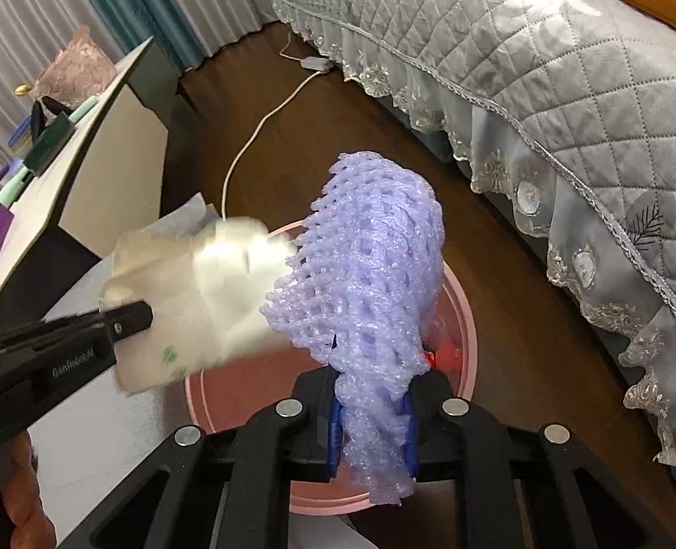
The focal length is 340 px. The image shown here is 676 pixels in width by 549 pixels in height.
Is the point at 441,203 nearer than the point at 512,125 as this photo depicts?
No

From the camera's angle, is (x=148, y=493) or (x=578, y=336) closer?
(x=148, y=493)

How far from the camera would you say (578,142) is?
197mm

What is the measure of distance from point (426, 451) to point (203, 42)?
219.3 centimetres

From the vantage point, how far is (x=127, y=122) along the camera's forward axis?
57.6 cm

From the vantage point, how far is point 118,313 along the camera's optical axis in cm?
15.2

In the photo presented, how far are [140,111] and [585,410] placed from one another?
1.088 m

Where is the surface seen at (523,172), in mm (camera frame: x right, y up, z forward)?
(197, 109, 304)

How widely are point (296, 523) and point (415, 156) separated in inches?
26.48

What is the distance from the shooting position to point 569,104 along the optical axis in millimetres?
184

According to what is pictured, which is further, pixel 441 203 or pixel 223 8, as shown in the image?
pixel 223 8

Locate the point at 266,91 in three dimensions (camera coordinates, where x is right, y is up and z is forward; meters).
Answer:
(-0.274, 0.661, 1.065)

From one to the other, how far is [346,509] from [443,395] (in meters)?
0.158

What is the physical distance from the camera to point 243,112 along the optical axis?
103.5cm

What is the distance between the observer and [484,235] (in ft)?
1.747

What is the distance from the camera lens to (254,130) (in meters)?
0.943

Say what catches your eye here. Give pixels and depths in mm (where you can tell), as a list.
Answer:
- purple foam net [369, 283]
- sofa [612, 86]: 137 mm

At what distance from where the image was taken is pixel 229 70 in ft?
4.452
